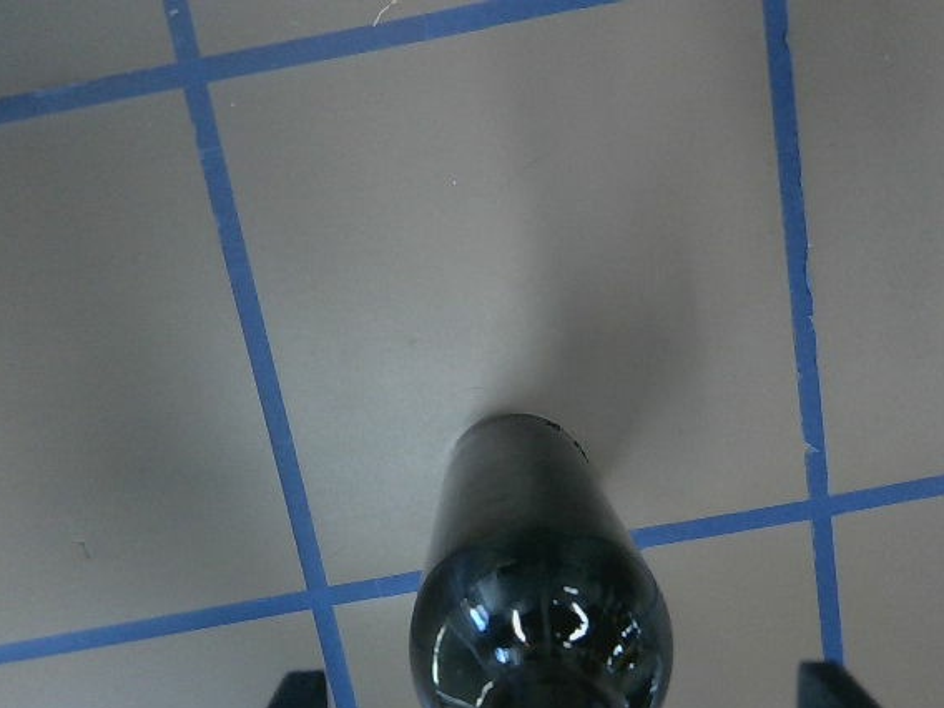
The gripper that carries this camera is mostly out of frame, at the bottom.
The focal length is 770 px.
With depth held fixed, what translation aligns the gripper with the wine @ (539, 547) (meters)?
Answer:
0.002 meters left and 0.015 meters up
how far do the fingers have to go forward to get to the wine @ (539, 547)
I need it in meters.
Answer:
Approximately 0.046 meters
